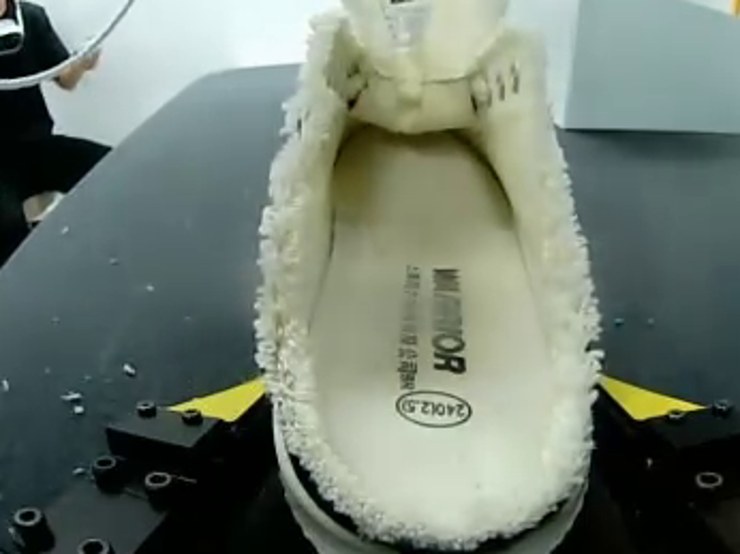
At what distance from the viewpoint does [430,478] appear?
8.2 cm

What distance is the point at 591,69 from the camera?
0.33 meters

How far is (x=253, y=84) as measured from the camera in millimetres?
520

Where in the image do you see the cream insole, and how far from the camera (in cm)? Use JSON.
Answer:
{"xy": [433, 339], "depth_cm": 11.6}

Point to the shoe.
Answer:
[426,253]

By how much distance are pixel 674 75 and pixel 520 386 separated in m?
0.41

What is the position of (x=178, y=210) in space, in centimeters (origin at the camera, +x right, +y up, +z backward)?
(-11.1, 3.5, -24.2)

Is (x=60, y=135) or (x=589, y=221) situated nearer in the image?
(x=589, y=221)

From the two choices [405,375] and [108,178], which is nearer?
[405,375]

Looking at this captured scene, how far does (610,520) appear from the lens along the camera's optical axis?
94 mm

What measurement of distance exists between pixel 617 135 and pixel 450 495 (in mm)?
379

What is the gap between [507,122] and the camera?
120 mm

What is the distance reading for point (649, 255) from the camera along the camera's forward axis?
0.630 ft

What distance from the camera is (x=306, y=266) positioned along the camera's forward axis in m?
0.10

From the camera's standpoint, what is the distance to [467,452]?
8.6 centimetres

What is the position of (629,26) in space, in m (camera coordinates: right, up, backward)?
(0.223, 0.217, -0.302)

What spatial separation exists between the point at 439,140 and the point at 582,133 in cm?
26.8

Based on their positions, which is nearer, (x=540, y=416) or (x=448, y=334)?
(x=540, y=416)

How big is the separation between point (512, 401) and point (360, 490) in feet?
0.13
